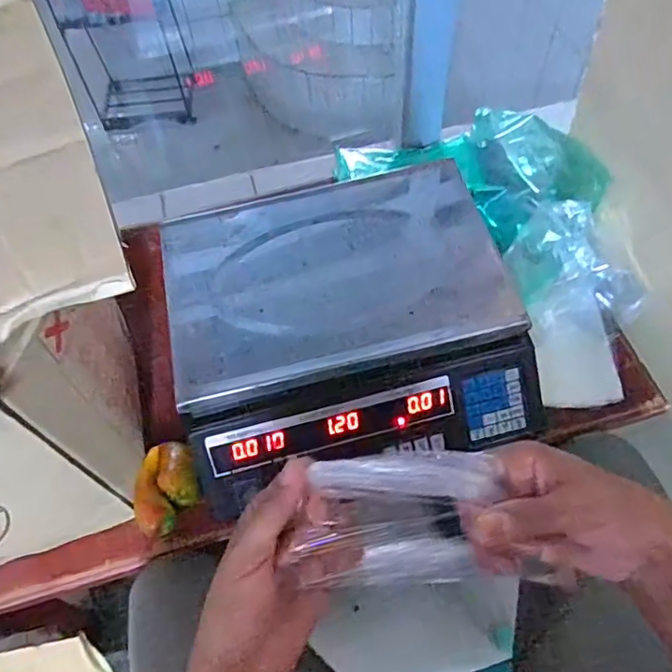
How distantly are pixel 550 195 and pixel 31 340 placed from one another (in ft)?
1.839

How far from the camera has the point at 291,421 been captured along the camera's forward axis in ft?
1.741

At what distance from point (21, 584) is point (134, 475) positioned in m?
0.151

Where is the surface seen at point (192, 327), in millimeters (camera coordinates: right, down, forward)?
(-139, -9, 544)

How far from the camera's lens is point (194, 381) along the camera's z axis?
521 mm

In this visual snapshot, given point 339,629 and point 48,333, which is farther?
point 339,629

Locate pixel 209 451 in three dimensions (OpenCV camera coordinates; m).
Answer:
(-0.118, 0.108, 0.523)

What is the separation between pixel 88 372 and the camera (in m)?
0.459

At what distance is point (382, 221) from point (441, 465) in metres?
0.323

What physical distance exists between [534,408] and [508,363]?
2.20 inches

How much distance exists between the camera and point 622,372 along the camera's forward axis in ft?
2.027

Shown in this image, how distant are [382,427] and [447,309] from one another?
0.130 meters

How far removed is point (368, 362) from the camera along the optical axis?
52.8cm

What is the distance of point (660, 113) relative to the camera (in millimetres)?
475

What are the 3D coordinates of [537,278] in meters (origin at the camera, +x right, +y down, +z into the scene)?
(0.223, -0.064, 0.620)

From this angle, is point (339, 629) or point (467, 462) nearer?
point (467, 462)

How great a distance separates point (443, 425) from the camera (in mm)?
546

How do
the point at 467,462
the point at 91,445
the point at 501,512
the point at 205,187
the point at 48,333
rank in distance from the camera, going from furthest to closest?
the point at 205,187 > the point at 91,445 > the point at 48,333 > the point at 467,462 > the point at 501,512

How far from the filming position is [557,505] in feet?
1.005

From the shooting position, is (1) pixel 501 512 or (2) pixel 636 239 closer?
(1) pixel 501 512

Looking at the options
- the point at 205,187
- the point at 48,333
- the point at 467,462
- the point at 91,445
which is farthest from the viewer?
the point at 205,187

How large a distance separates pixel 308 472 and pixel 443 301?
26.2 cm

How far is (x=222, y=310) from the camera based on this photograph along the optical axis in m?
0.551
